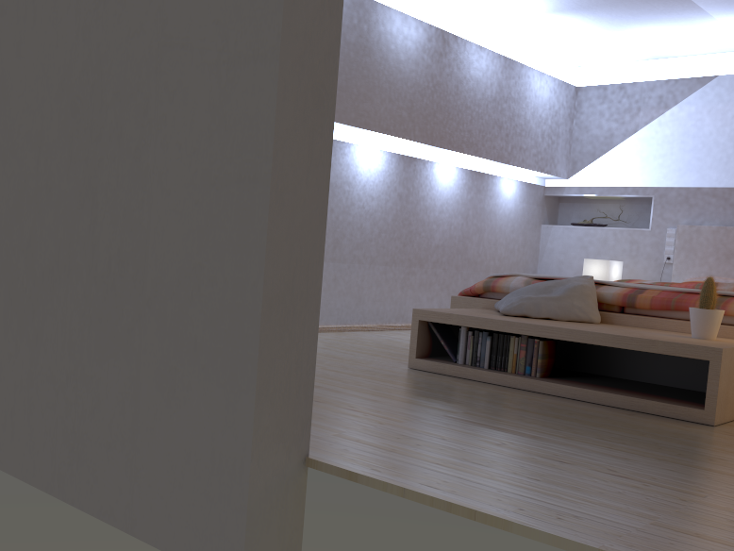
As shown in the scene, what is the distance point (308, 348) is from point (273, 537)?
0.51 m

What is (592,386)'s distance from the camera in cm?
373

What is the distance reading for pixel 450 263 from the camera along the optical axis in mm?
6818

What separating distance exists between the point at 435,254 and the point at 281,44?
4.64 meters

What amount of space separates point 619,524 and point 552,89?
5984 millimetres

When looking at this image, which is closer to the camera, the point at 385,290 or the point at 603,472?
the point at 603,472

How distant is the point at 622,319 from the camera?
4.20 meters

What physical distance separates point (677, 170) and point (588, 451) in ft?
16.6

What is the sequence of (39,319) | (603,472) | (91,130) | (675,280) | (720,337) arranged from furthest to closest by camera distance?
(675,280), (720,337), (39,319), (91,130), (603,472)

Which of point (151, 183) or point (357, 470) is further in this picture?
point (151, 183)

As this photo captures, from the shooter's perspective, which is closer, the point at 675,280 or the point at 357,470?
the point at 357,470

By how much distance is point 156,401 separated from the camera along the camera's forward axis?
2376mm

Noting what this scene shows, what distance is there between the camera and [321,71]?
2.20 metres

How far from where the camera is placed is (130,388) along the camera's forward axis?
2461 mm

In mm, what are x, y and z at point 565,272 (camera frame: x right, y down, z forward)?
(1807, -27, 7721)

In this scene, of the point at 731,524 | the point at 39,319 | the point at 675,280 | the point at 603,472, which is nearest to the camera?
the point at 731,524

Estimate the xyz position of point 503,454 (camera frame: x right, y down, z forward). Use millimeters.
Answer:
(407, 534, 2499)

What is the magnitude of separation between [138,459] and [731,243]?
561 cm

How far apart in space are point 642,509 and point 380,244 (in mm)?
4205

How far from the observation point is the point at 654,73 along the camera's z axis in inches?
286

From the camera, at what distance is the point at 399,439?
8.48ft

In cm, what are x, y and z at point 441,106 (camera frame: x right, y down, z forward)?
(54, -123, 618)

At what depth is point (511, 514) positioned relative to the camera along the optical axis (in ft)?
6.24
